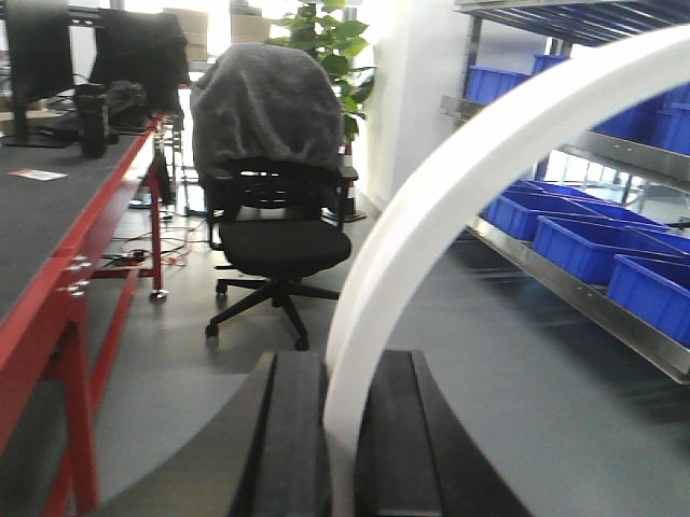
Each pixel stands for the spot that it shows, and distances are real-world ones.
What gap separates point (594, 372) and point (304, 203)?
4.407ft

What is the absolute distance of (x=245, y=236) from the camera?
206.6 centimetres

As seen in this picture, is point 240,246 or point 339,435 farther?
point 240,246

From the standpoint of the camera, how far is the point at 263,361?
0.327 feet

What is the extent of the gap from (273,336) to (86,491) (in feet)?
3.513

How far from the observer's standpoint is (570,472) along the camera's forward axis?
1.577m

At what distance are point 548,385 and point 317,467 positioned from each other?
2111mm

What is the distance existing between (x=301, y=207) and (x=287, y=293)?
1.398 feet

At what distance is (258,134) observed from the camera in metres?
2.193

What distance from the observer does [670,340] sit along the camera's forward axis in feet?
5.184

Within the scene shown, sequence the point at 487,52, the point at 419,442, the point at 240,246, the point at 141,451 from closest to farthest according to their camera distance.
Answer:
the point at 419,442
the point at 141,451
the point at 240,246
the point at 487,52

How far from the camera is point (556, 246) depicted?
210.8 centimetres

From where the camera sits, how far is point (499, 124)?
0.257 ft

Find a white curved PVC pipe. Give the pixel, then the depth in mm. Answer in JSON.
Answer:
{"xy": [453, 184], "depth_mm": 77}

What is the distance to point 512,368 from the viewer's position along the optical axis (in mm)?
2048

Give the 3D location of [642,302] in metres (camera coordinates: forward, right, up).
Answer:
(1.708, 0.979, -0.215)

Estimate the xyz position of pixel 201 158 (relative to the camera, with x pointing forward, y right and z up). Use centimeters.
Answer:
(212.7, -52.7, 30.2)

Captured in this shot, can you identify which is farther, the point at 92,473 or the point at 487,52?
the point at 487,52
